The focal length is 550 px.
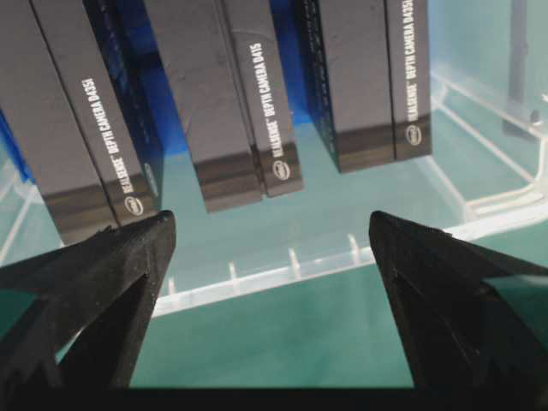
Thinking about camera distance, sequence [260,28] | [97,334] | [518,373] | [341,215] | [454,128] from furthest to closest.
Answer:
[454,128] → [341,215] → [260,28] → [97,334] → [518,373]

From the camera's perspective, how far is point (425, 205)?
28.5 centimetres

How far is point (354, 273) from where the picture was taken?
0.481 metres

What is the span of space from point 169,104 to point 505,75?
0.202 meters

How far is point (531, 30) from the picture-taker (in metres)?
0.266

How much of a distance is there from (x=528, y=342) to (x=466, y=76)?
0.915ft

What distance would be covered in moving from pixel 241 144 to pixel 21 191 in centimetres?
16.3

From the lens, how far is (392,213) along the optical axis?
0.285 m

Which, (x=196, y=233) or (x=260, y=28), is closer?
(x=260, y=28)

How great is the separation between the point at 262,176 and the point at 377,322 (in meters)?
0.274

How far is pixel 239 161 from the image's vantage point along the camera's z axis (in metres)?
0.284

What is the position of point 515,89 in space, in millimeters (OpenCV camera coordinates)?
(131, -59, 284)

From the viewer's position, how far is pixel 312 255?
0.879 ft

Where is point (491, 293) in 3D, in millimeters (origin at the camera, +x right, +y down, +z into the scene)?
(41, 16, 98)

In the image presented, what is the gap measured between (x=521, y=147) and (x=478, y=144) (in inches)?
1.42

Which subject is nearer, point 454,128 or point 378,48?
point 378,48

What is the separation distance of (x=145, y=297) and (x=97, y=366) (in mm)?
27

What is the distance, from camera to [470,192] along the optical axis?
288 mm

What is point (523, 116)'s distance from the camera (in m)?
0.279

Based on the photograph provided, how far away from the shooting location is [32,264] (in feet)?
0.386

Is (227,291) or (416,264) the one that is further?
(227,291)

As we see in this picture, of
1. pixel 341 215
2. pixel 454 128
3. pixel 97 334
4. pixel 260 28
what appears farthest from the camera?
pixel 454 128

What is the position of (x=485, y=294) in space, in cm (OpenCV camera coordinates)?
(4.0, 1.7, 9.9)
